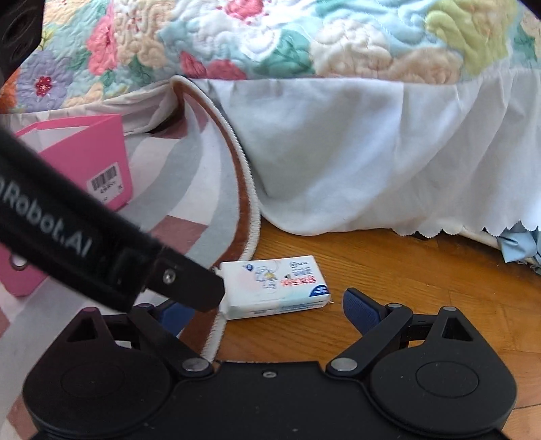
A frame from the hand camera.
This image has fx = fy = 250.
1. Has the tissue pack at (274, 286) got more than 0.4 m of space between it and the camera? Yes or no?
no
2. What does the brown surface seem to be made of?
Wood or wood-look boards
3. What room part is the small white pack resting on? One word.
Floor
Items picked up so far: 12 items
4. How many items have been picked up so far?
12 items have been picked up so far.
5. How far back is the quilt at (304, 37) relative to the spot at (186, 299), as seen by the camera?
It's 0.066 m deeper.
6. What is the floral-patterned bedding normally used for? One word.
Sleeping
